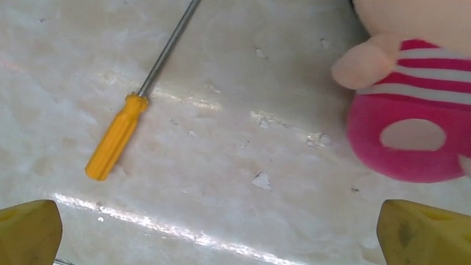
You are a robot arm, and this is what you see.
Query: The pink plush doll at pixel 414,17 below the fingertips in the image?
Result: No.
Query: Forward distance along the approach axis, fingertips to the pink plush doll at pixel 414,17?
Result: The pink plush doll at pixel 414,17: 10.8 cm.
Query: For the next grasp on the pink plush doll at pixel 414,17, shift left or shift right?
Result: I'd say right.
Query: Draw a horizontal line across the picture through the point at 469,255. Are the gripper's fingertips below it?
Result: No.
